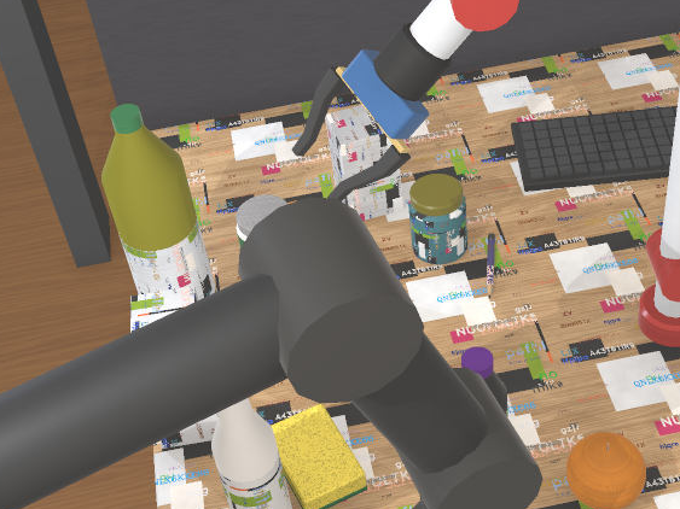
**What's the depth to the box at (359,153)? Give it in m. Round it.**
1.4 m

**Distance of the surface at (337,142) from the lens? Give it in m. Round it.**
1.4 m

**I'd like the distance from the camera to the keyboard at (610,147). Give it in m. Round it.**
1.5 m

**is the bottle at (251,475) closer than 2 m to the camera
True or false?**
True

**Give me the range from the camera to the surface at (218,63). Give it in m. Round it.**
1.6 m

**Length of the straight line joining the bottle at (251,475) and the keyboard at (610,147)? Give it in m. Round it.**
0.7 m

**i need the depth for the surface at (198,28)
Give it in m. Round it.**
1.6 m

